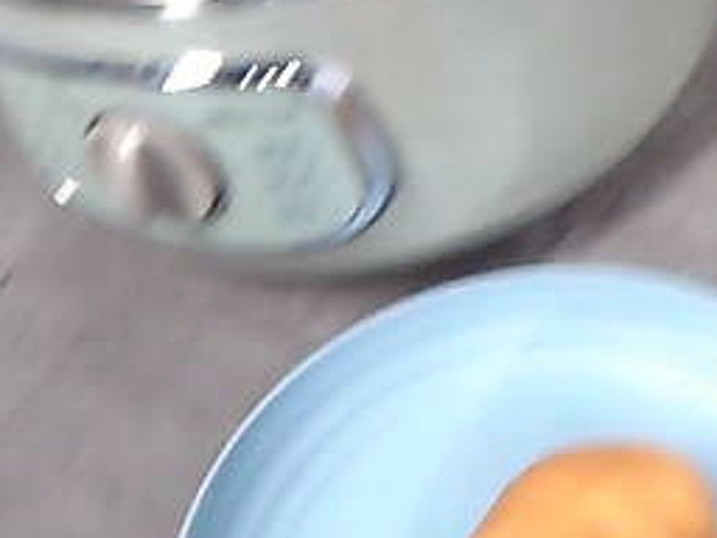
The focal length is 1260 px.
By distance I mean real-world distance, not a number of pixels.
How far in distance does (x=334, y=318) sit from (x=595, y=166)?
9.5cm

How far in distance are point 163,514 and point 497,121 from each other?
0.15 m

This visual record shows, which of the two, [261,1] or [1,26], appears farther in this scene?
[1,26]

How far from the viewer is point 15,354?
1.400 ft

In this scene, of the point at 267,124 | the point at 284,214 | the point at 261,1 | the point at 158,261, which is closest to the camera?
the point at 261,1

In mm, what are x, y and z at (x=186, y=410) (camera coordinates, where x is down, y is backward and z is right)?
(45, -398, -54)

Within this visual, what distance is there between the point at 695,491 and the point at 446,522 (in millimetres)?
82

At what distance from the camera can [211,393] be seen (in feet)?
1.31

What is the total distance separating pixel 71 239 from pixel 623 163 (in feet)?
0.64

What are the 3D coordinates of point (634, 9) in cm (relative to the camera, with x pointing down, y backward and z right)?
(-7.1, -34.4, 7.5)

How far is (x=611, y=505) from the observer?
0.935 feet

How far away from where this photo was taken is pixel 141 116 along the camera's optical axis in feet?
1.08

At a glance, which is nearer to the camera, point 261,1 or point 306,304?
point 261,1

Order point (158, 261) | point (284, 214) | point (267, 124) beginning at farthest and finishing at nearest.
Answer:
point (158, 261) → point (284, 214) → point (267, 124)

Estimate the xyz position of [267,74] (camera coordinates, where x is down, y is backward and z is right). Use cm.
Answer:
(-4.9, -31.3, -2.3)

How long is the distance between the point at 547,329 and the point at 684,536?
0.320 feet

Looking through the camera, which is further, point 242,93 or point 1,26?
point 1,26

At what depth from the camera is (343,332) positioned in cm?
40.1

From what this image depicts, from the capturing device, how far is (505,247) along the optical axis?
40.5 cm

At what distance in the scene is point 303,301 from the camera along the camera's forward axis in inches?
16.18

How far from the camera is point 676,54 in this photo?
0.37m

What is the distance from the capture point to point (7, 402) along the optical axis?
0.42 m

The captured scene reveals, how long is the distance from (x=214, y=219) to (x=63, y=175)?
0.05 m
